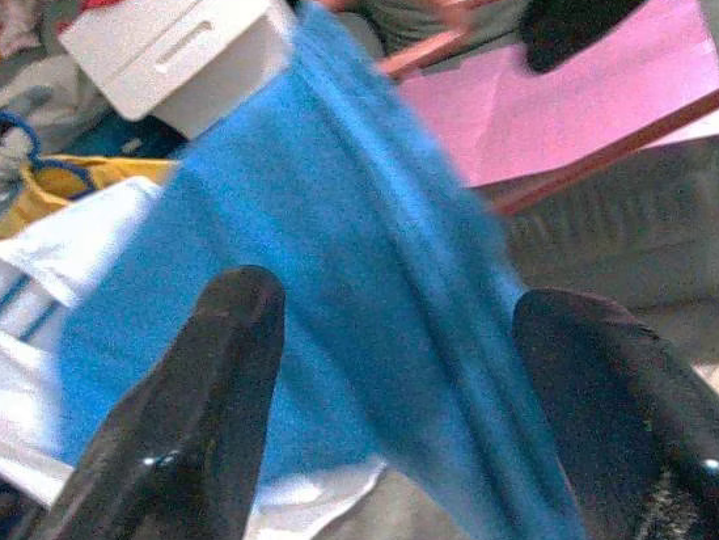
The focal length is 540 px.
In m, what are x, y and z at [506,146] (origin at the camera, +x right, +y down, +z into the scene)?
(0.214, -0.181, 0.763)

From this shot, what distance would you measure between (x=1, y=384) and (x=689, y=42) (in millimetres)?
979

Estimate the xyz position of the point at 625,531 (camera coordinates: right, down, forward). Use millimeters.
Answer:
(33, 32, 64)

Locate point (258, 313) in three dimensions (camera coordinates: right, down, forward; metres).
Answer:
(-0.016, 0.007, 0.081)

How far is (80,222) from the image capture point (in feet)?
2.13

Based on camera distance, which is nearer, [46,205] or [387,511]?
[46,205]

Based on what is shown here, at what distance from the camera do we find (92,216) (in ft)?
2.14

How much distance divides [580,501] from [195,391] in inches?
2.25

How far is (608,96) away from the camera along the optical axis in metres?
0.71

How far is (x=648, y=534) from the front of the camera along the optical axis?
0.196 feet

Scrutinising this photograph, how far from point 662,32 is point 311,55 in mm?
717

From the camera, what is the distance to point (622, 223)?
2.348 feet

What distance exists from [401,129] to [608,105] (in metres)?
0.57

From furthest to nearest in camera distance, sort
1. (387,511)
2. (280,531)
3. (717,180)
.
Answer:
1. (387,511)
2. (280,531)
3. (717,180)

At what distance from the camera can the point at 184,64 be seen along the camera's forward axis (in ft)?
3.35

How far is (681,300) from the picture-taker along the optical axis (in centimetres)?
93.8

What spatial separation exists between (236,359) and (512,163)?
71.9cm

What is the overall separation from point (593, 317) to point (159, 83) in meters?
1.11

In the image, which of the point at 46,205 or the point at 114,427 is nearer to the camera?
the point at 114,427

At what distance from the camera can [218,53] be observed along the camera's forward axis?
1.01m

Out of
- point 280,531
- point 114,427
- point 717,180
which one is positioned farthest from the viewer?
point 280,531

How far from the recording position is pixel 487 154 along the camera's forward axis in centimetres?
77.2

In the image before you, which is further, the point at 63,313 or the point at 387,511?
the point at 387,511
